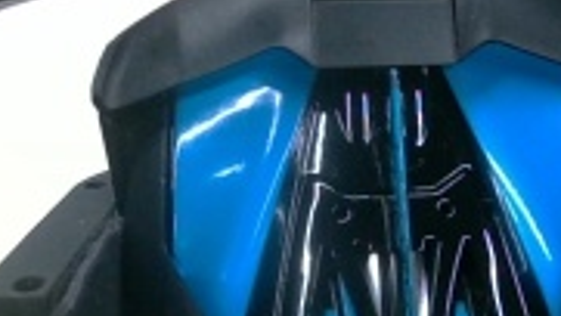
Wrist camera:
### How far do you reckon point (429, 13) is from point (525, 271) (centimeters)?
3.4 centimeters

### Where along the depth axis is point (525, 271), counting from the camera (centimeters)?
7.9 centimeters

### So is point (407, 20) further from the camera than 11 centimeters, would you say? Answer yes or no.
No

